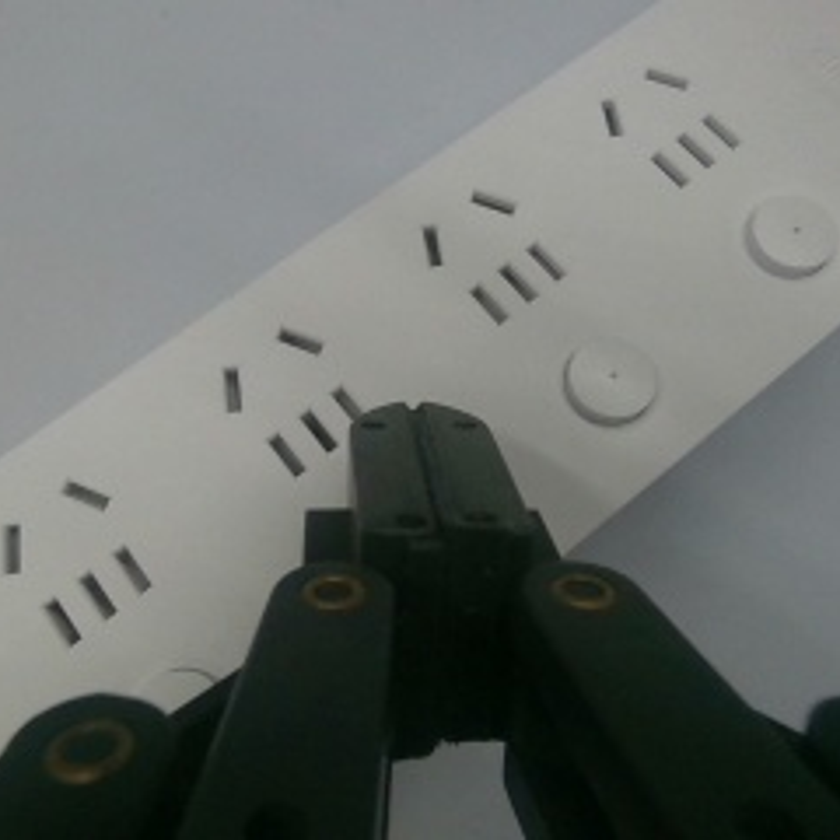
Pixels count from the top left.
3 centimetres wide hole, the round button at (792, 229) pass or not
True or false? Answer: True
Depth to the round button at (792, 229), please. Round it. Don't use digits. Answer: Thirteen centimetres
